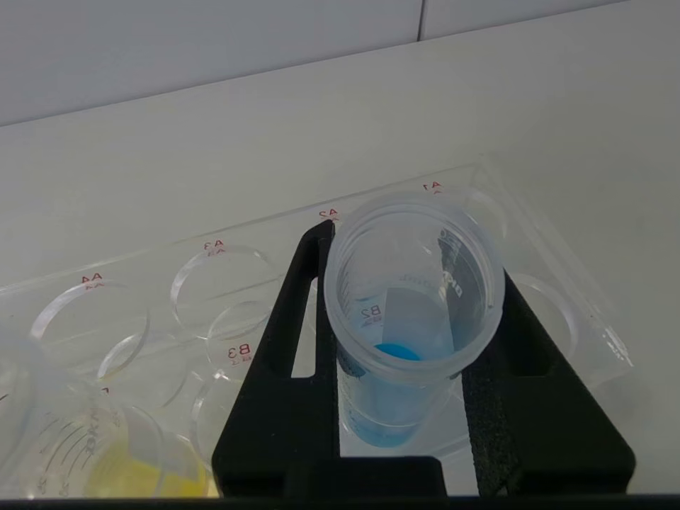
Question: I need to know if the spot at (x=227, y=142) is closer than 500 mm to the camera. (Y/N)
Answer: Y

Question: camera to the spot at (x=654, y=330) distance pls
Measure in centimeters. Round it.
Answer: around 20 cm

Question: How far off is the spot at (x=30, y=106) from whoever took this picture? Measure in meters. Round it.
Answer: around 0.28 m

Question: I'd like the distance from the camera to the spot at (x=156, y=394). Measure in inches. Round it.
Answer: around 7 in

